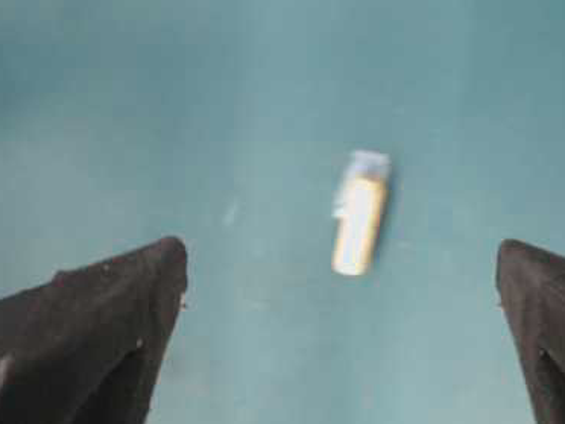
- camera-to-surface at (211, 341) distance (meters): 0.260
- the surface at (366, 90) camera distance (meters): 0.240
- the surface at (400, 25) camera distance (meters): 0.235
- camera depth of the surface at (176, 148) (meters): 0.248
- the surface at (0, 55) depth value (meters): 0.246
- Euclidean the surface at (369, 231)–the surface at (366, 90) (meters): 0.034
